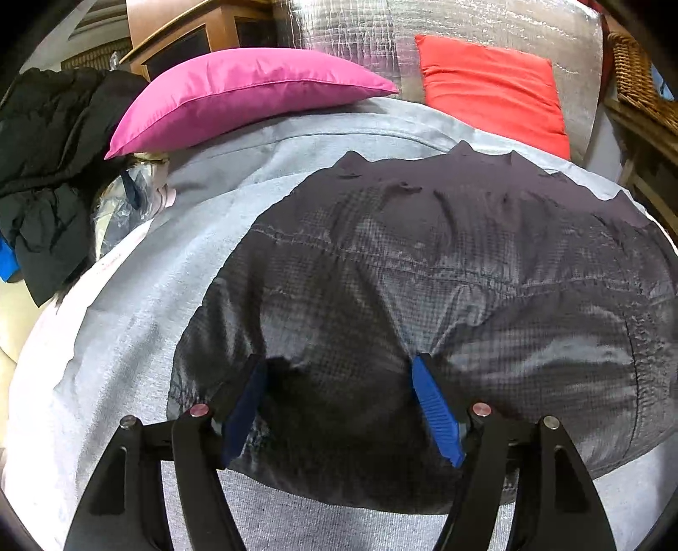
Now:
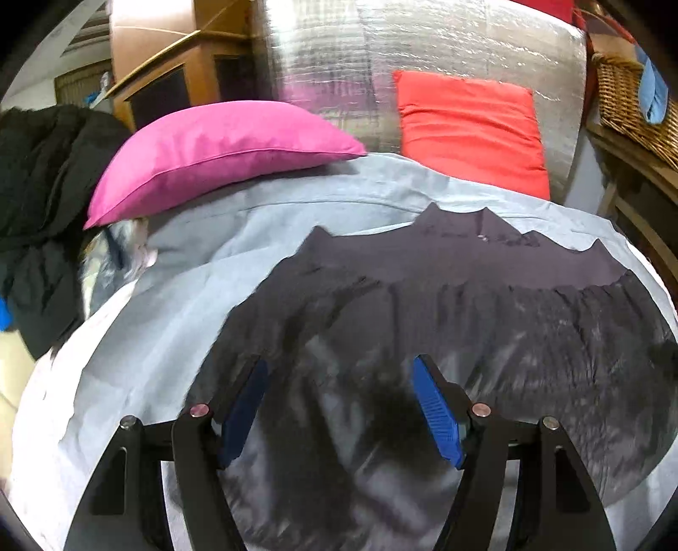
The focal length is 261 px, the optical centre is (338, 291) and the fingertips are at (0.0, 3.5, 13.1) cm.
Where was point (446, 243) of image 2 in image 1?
[480, 169]
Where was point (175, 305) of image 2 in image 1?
[193, 231]
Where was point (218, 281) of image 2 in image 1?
[242, 205]
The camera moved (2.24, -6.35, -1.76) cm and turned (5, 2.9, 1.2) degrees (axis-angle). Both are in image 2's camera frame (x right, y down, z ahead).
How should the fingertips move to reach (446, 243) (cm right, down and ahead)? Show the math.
Same point in image 1: (480, 169)
Lens distortion: too large to triangulate
Estimated depth ~ 27.0 cm
Right of the camera ~ 12.2 cm
Down from the camera ~ -5.4 cm
Offset = (right, down, depth) - fingertips = (12.2, -5.4, 27.0) - (0.0, 3.5, 13.1) = (12.2, -8.9, 13.9) cm
Between the fingers? no
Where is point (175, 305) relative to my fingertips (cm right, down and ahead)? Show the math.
Same point in image 1: (193, 231)
Lens distortion: too large to triangulate
Estimated depth ~ 28.0 cm
Right of the camera ~ -20.4 cm
Down from the camera ~ 1.7 cm
Offset = (right, down, depth) - fingertips = (-20.4, 1.7, 28.0) - (0.0, 3.5, 13.1) = (-20.4, -1.8, 14.9) cm
Between the fingers? no
